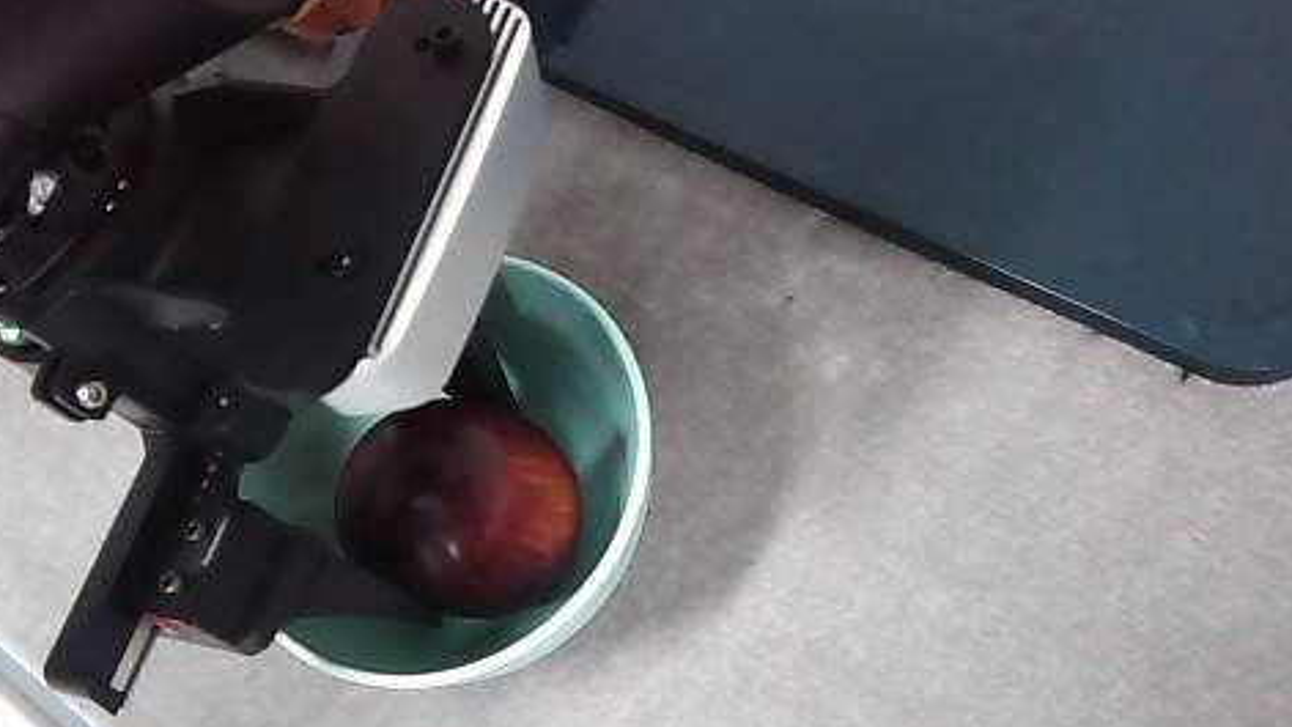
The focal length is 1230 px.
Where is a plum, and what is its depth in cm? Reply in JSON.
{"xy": [467, 506], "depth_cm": 31.1}
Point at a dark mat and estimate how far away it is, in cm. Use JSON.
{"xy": [958, 78], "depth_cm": 35.7}
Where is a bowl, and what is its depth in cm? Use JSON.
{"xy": [604, 401], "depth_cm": 33.4}
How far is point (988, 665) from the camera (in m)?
0.31
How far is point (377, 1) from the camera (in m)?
0.42
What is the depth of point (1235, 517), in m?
0.30
